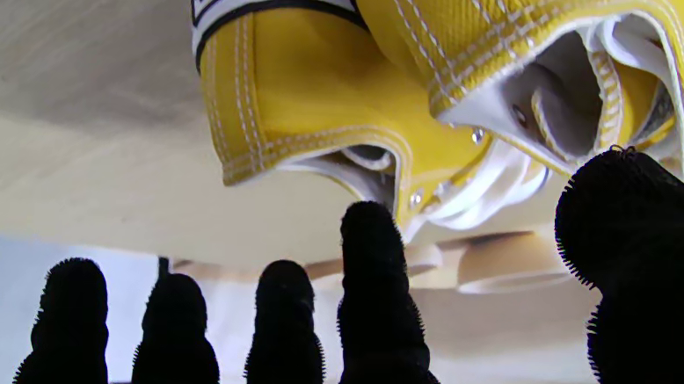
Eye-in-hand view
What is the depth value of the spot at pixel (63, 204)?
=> Approximately 37.7 centimetres.
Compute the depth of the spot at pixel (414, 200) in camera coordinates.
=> Approximately 19.7 centimetres.
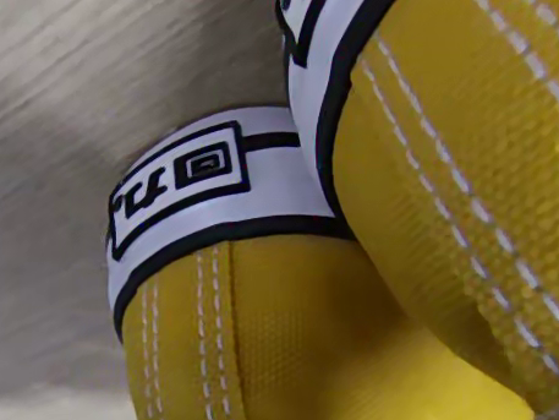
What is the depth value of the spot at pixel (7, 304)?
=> Approximately 17.2 centimetres.
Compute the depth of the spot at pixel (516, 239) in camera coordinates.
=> Approximately 5.6 centimetres.
